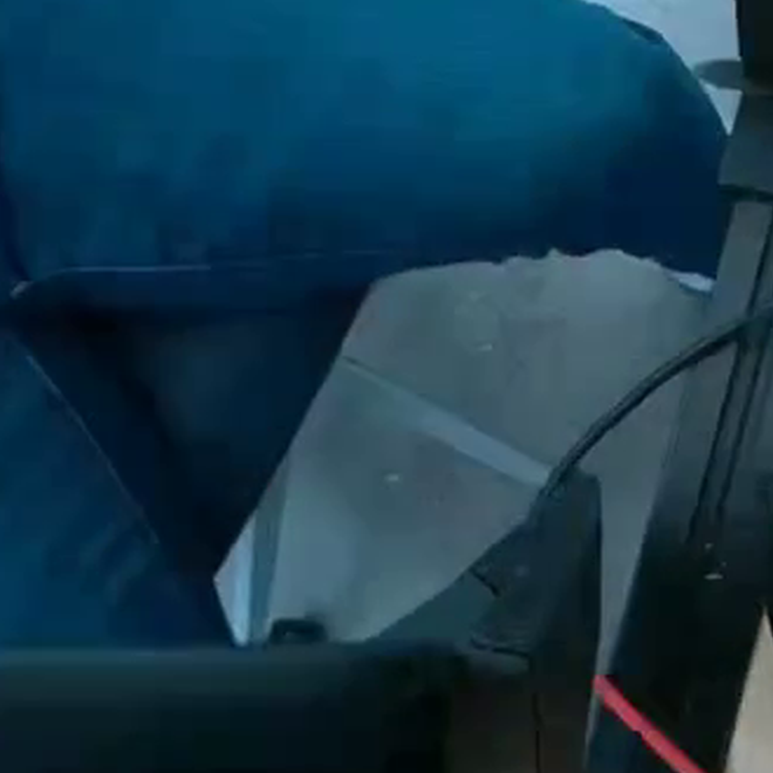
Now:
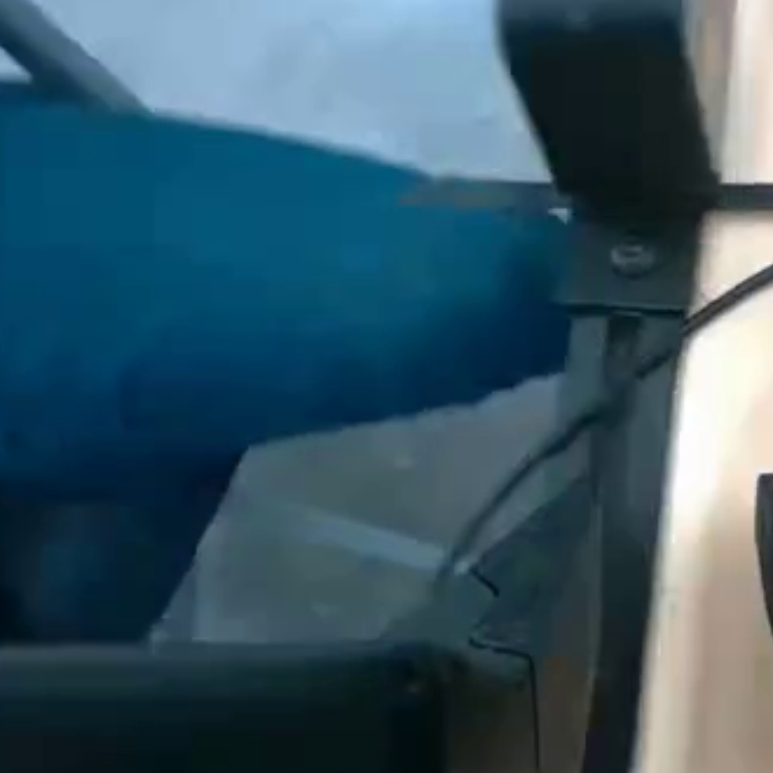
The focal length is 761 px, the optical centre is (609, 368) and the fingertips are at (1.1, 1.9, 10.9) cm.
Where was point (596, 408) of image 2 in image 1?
[738, 327]
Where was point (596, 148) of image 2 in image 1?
out of view
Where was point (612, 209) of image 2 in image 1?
out of view
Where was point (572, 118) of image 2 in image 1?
out of view
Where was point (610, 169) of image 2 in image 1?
out of view
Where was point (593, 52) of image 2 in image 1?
out of view
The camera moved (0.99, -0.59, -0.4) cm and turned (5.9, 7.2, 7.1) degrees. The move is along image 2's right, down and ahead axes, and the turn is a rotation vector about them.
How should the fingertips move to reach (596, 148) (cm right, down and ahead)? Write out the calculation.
Match in image 1: out of view, so can't triangulate
Depth ≈ 11.5 cm
Right of the camera = (x - centre x) · depth / focal length = (596 - 609) · 11.5 / 761 = -0.2 cm
Down from the camera = (y - centre y) · depth / focal length = (148 - 368) · 11.5 / 761 = -3.3 cm
From the fingertips = (right, down, depth) - fingertips = (-0.2, -3.3, 11.5) - (1.1, 1.9, 10.9) = (-1.3, -5.2, 0.6) cm
Would closing now pinch that exact spot? no
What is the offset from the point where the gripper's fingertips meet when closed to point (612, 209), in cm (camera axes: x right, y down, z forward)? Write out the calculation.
Match in image 1: out of view, so can't triangulate
Depth ≈ 13.4 cm
Right of the camera = (x - centre x) · depth / focal length = (612 - 609) · 13.4 / 761 = 0.1 cm
Down from the camera = (y - centre y) · depth / focal length = (209 - 368) · 13.4 / 761 = -2.8 cm
From the fingertips = (right, down, depth) - fingertips = (0.1, -2.8, 13.4) - (1.1, 1.9, 10.9) = (-1.0, -4.7, 2.5) cm
Would closing now pinch that exact spot? no
